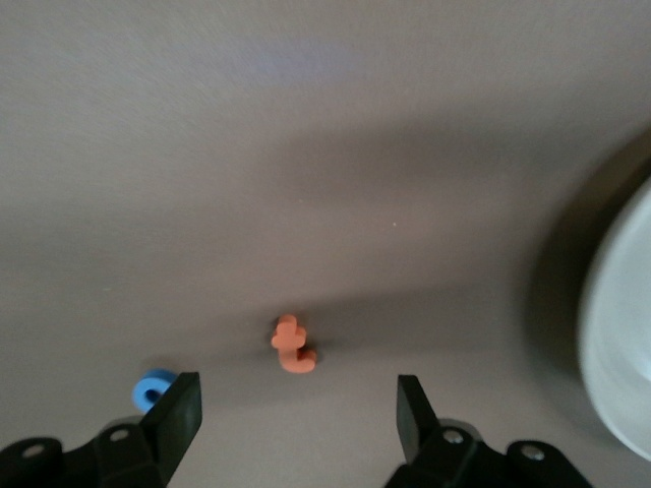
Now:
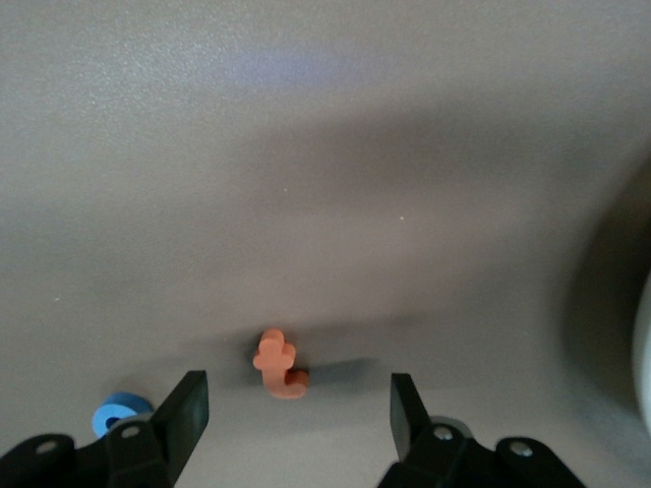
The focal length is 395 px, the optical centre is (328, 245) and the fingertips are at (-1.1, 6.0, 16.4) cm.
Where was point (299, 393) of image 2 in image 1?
[309, 368]
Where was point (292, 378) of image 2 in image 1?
[303, 355]
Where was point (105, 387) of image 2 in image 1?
[143, 365]
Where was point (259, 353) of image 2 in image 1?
[276, 334]
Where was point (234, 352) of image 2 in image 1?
[254, 332]
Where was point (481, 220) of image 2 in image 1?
[464, 214]
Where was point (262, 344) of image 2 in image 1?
[279, 327]
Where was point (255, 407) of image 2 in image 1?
[273, 378]
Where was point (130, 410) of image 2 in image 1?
[166, 383]
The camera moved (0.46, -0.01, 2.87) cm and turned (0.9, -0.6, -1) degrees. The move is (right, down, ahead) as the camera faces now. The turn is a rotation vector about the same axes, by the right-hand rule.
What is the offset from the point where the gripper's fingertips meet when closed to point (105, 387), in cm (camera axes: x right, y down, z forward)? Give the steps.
Match in image 1: (143, 365)
Lens distortion: small
Without the rotation = (143, 365) rotated by (-0.9, 0.6, 1) degrees = (145, 368)
Parallax in x = 145 - 105 = 40 px
Pixels from centre = 145 - 328 = -183 px
Depth = (focal length × move right - pixels from centre × move ahead) / parallax = (395 × 0.46 - (-183) × 2.87) / 40 = (181.7 - (-525.21)) / 40 = 706.91 / 40 = 17.7 cm
Right of the camera ≈ -10.1 cm
Down from the camera ≈ 6.5 cm
From the fingertips = (right, down, depth) - fingertips = (-10.1, 6.5, 17.7) - (-1.1, 6.0, 16.4) = (-9.0, 0.5, 1.3) cm
Between the fingers? no
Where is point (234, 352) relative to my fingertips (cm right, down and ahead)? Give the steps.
Match in image 1: (254, 332)
Lens distortion: small
Without the rotation = (254, 332) rotated by (-0.9, 0.6, 1) degrees = (256, 337)
Parallax in x = 256 - 234 = 22 px
Pixels from centre = 256 - 328 = -72 px
Depth = (focal length × move right - pixels from centre × move ahead) / parallax = (395 × 0.46 - (-72) × 2.87) / 22 = (181.7 - (-206.64)) / 22 = 388.34 / 22 = 17.7 cm
Right of the camera = (x - centre x) × depth / focal length = (234 - 328) × 17.7 / 395 = -4.2 cm
Down from the camera = (y - centre y) × depth / focal length = (352 - 245) × 17.7 / 395 = 4.8 cm
From the fingertips = (right, down, depth) - fingertips = (-4.2, 4.8, 17.7) - (-1.1, 6.0, 16.4) = (-3.1, -1.2, 1.3) cm
Between the fingers? maybe
